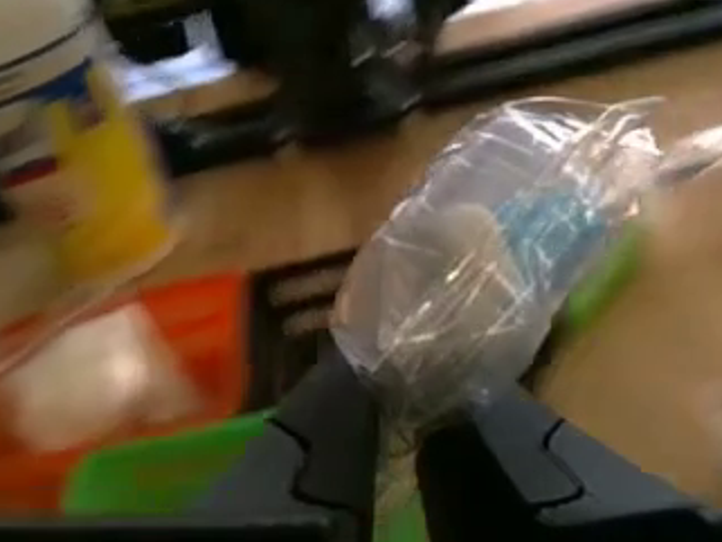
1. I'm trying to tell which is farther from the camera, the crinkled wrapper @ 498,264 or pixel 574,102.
pixel 574,102
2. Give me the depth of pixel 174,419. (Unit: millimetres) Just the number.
399
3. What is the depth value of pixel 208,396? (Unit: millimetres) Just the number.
421
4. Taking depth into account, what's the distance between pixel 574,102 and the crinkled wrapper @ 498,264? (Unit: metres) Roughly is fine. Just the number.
0.54
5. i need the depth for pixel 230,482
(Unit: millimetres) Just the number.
62
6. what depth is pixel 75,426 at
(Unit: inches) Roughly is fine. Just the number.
15
